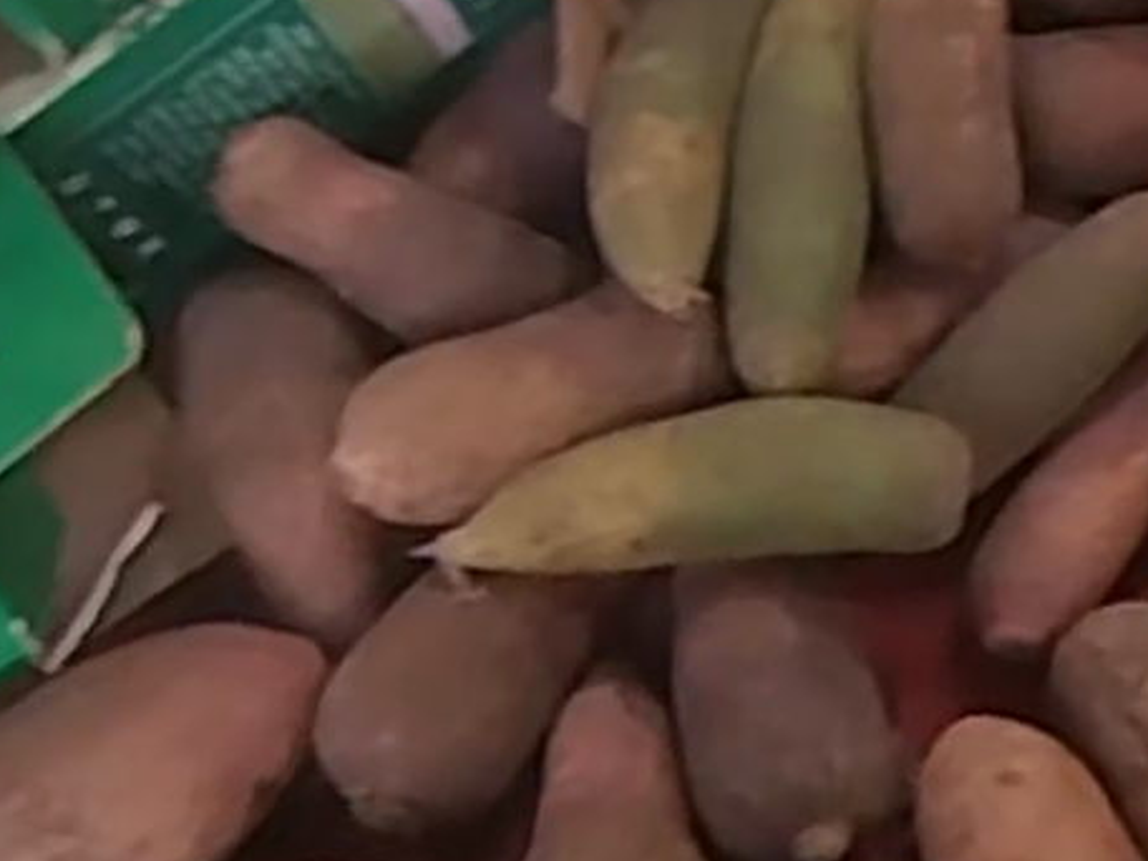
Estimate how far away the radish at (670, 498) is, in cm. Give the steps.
Endpoints: (436, 542), (971, 501)
True span ≈ 19.7 cm
Apparent span = √((971 − 436)² + (542 − 501)²) = 537 px
Focal length ≈ 1920 px
Depth = focal length × true span ÷ apparent span = 1920 × 19.7 ÷ 537 = 70.4 cm
